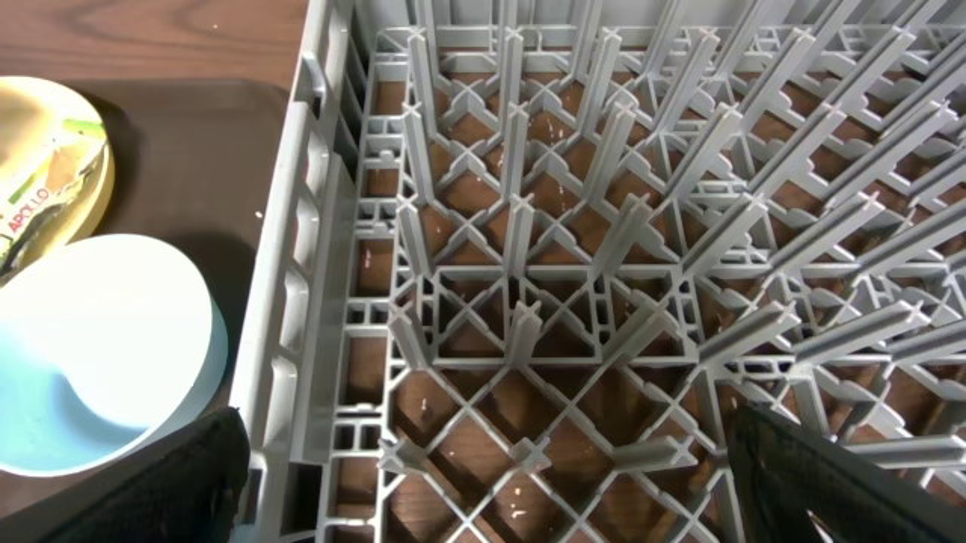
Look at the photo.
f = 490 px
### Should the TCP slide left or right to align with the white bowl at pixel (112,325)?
Left.

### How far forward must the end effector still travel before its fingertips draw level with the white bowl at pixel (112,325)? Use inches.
About 6.6 inches.

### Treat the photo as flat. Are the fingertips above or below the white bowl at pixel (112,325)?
Below.

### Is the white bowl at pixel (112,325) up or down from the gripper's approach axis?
Down.

